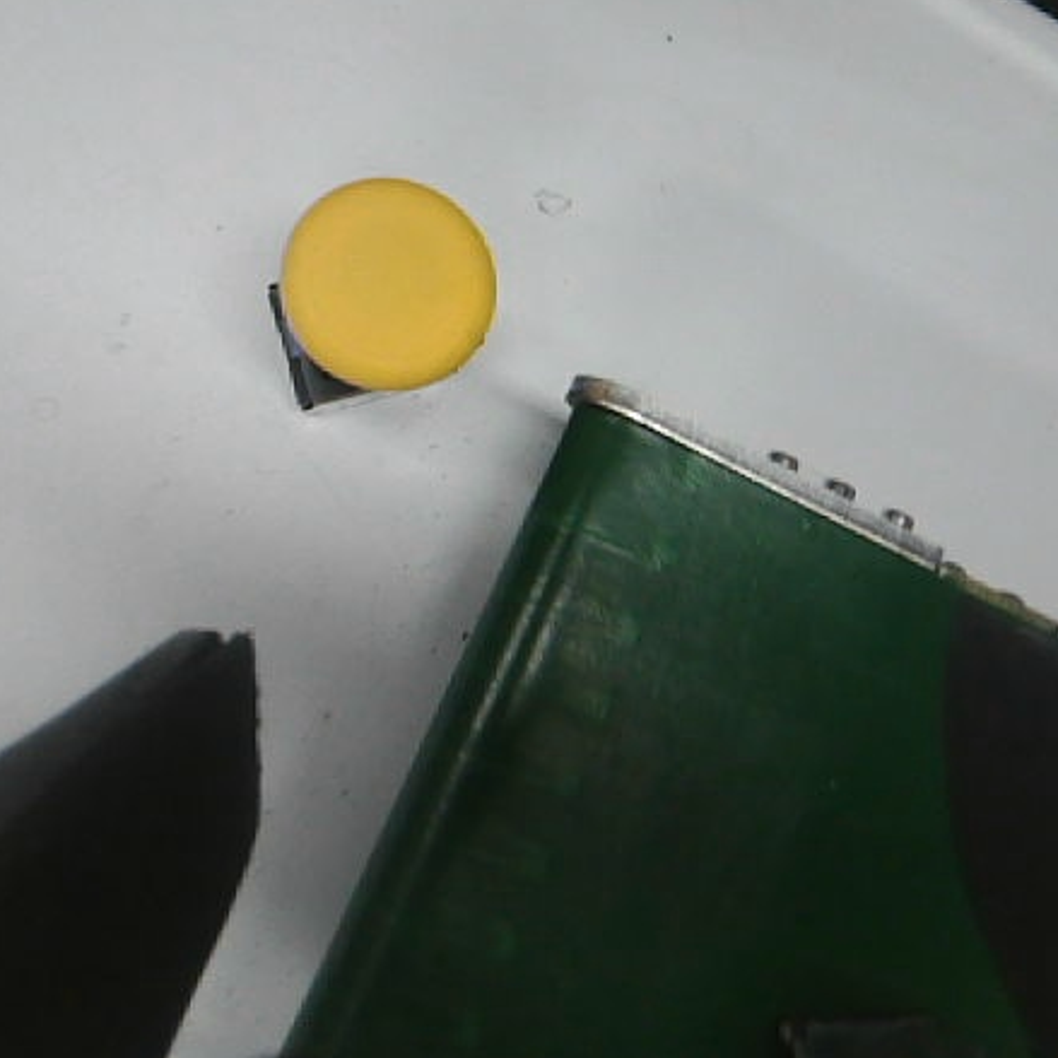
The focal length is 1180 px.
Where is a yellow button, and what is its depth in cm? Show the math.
Location: (389, 280)
Opposite edges: (276, 315), (492, 256)
Apparent span = sqrt((492 - 276)**2 + (315 - 256)**2) = 224 px
Physical span ~ 4.0 cm
Distance = focal length * physical span / apparent span = 1180 * 4.0 / 224 = 21.1 cm
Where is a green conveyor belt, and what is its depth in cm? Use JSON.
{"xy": [676, 753], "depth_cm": 22.6}
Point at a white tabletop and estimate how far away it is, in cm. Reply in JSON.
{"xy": [100, 75], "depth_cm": 27.3}
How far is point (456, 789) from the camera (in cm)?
21.5
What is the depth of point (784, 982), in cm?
22.8
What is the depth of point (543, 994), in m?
0.21
